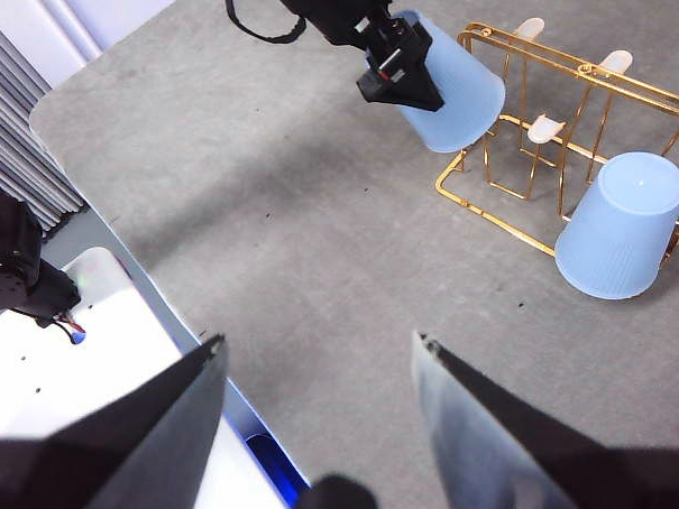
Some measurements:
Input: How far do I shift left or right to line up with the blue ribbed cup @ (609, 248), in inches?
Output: About 8.3 inches to the right, I think.
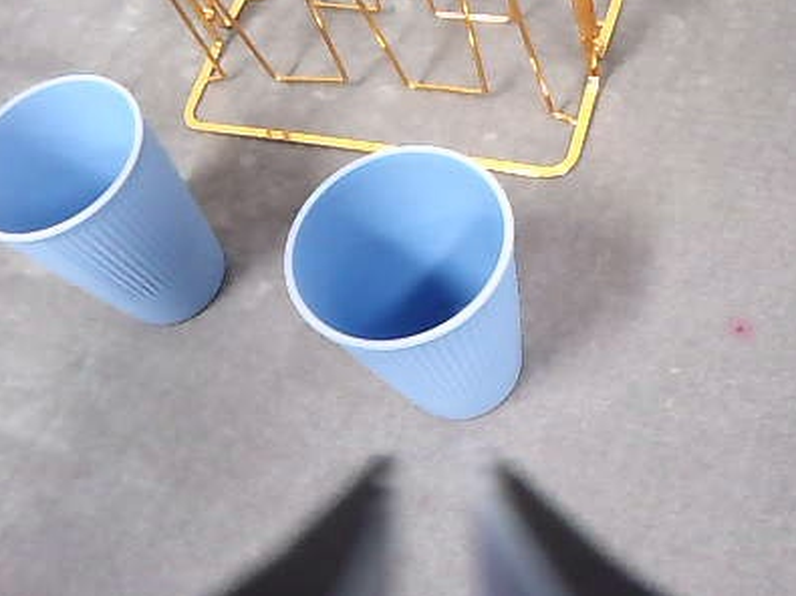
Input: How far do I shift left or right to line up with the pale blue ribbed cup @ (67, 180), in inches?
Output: About 7.1 inches to the left, I think.
